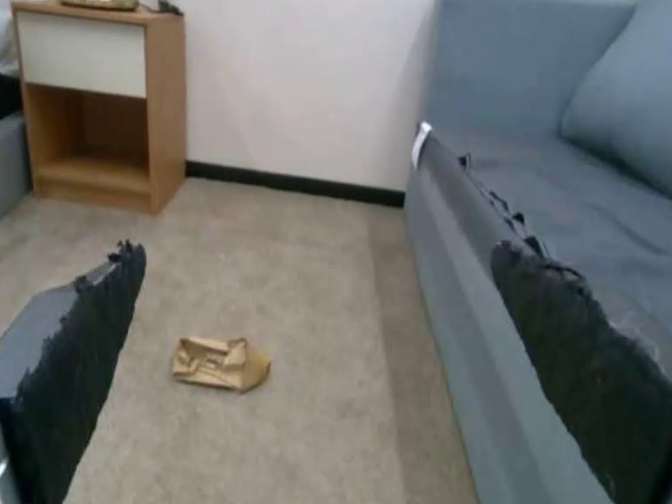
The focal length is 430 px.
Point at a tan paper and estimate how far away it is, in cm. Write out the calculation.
Pixel: (234, 366)
Edges: (174, 353), (269, 370)
Span in the image = sqrt((269 - 174)^2 + (370 - 353)^2) = 97 px
Actual span: about 18.1 cm
Distance from the camera = focal length * actual span / span in the image = 430 * 18.1 / 97 = 80.2 cm
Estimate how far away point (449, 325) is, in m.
0.839
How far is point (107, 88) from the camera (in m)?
1.231
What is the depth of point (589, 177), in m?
0.884
